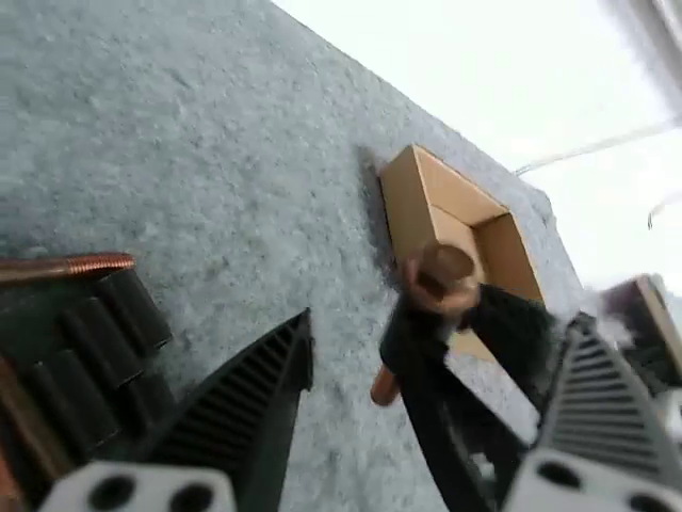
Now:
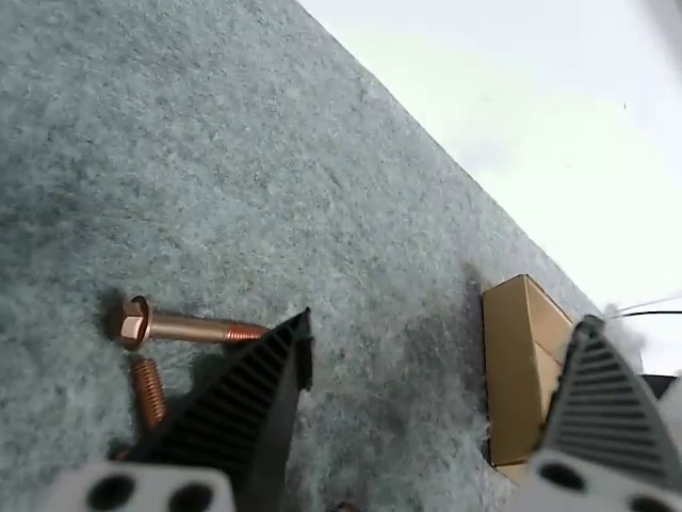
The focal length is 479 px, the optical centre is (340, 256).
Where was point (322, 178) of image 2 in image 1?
[163, 81]
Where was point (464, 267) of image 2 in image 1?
[355, 150]
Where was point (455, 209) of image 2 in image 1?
[336, 92]
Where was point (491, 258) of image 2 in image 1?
[384, 136]
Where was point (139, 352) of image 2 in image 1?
out of view
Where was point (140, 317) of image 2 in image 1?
out of view
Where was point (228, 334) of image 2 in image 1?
[72, 269]
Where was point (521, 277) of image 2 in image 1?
[411, 147]
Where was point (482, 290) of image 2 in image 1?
[378, 170]
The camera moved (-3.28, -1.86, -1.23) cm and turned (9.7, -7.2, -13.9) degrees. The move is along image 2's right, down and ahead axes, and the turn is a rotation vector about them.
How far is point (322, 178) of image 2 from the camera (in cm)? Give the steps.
Same point in image 1: (163, 81)
Lens distortion: small
Without the rotation = (163, 81) rotated by (-9.7, 7.2, 13.9) degrees = (269, 145)
Shift in x = 269 − 322 = -53 px
Pixels from centre = 269 − 340 = -71 px
Depth = (focal length × move right − pixels from centre × move ahead) / shift = (479 × (-3.28) − (-71) × (-1.23)) / (-53) = (-1571.12 − 87.33) / (-53) = -1658.45 / (-53) = 31.3 cm
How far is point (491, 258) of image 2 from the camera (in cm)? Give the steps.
Same point in image 1: (384, 136)
Lens distortion: small
Without the rotation = (384, 136) rotated by (-9.7, 7.2, 13.9) degrees = (461, 238)
Shift in x = 461 − 491 = -30 px
Pixels from centre = 461 − 340 = 121 px
Depth = (focal length × move right − pixels from centre × move ahead) / shift = (479 × (-3.28) − 121 × (-1.23)) / (-30) = (-1571.12 − (-148.83)) / (-30) = -1422.29 / (-30) = 47.4 cm
